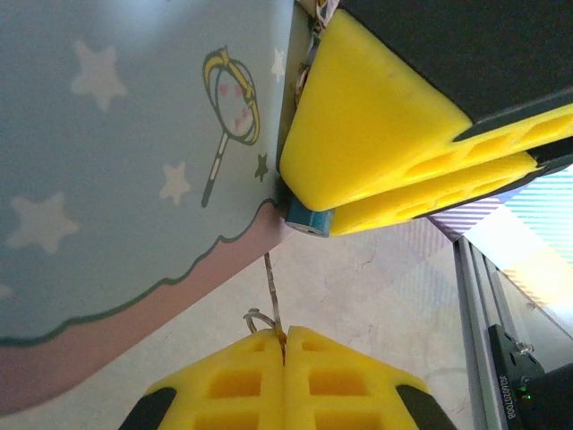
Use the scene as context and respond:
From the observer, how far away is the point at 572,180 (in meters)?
0.488

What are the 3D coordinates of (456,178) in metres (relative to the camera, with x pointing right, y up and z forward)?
(0.046, 0.010, 0.092)

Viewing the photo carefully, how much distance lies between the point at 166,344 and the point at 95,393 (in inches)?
1.25

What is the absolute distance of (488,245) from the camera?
0.563m

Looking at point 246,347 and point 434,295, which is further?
point 434,295

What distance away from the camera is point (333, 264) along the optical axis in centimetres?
26.6

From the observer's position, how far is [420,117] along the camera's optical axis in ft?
0.204

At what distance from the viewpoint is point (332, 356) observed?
75 millimetres

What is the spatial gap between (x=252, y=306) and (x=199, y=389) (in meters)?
0.126

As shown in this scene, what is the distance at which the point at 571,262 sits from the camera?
522 millimetres

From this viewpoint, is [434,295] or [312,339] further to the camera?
[434,295]

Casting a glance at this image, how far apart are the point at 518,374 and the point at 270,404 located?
1.182ft

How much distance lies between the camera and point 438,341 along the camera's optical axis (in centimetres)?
29.0

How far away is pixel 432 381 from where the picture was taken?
0.247 meters

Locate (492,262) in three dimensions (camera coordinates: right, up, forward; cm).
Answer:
(34.5, -7.6, 56.9)

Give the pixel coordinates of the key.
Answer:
[271, 281]

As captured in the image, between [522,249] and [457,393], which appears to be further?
[522,249]

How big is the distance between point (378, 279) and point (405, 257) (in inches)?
3.19
